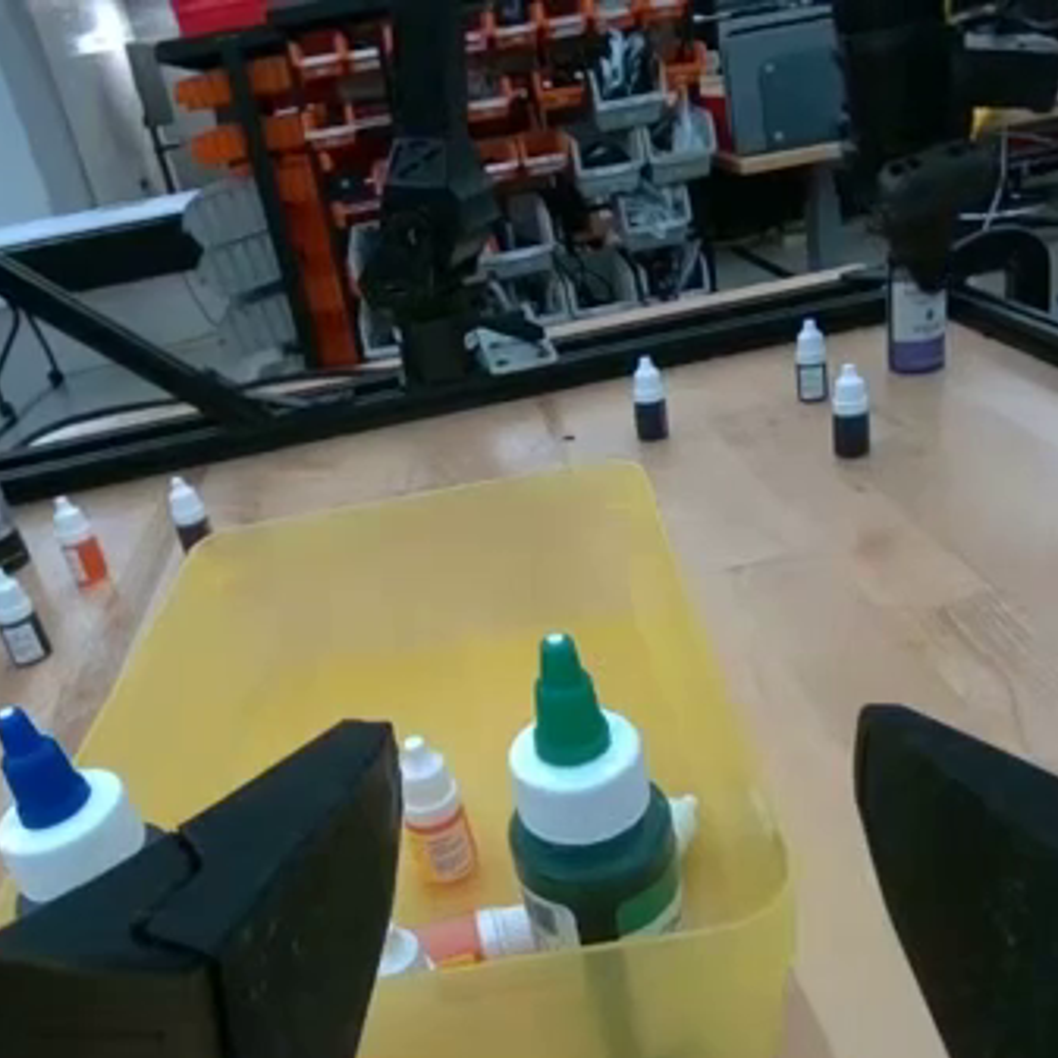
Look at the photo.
In the depth comparison of the green-capped bottle at pixel (588, 830) and the yellow tray at pixel (375, 610), the closer one is the green-capped bottle.
The breadth of the green-capped bottle at pixel (588, 830) is about 0.026 m.
The distance separating the green-capped bottle at pixel (588, 830) and the yellow tray at pixel (375, 610) is roughly 0.255 m.
